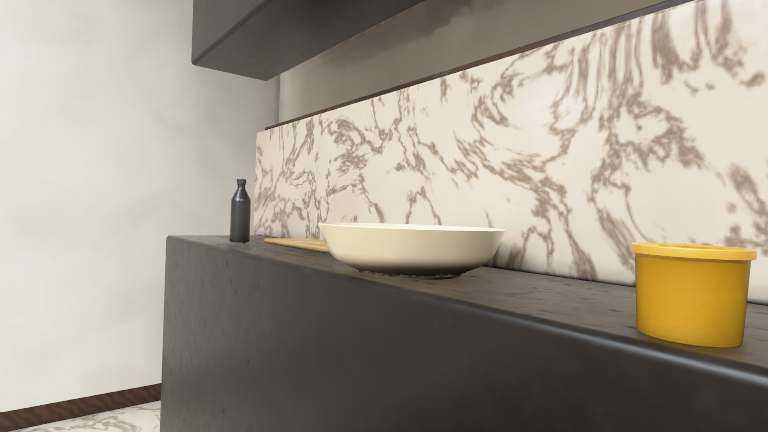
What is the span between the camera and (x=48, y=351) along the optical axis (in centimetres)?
206.1

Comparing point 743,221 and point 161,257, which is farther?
point 161,257

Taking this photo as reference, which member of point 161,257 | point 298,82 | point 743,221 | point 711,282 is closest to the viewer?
point 711,282

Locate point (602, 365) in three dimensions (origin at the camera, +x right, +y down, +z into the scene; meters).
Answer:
(0.216, 0.148, 0.453)

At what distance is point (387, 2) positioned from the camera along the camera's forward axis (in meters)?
1.353

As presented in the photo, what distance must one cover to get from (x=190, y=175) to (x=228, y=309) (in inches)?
54.00

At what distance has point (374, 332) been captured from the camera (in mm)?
747

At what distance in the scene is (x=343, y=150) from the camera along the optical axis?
1.514 metres

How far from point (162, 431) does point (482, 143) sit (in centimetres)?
169.7

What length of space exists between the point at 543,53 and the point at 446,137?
0.302 metres

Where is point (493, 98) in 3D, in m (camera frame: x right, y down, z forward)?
(0.247, -0.265, 1.031)

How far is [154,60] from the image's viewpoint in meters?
2.302

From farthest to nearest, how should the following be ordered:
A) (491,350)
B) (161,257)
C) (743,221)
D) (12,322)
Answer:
(161,257) → (12,322) → (743,221) → (491,350)

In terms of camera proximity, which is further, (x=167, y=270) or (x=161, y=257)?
(x=161, y=257)

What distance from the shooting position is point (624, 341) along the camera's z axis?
44.3cm

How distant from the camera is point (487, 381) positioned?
564 millimetres

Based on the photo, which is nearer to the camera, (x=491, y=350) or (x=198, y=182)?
(x=491, y=350)

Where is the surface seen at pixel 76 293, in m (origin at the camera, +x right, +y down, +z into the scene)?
(-1.426, 0.359, 2.121)

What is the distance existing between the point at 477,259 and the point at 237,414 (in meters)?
0.824

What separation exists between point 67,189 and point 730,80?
2.418 m

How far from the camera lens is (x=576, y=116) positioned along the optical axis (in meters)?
0.874

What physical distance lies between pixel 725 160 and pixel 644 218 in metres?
0.143

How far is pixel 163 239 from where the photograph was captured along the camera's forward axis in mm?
2346
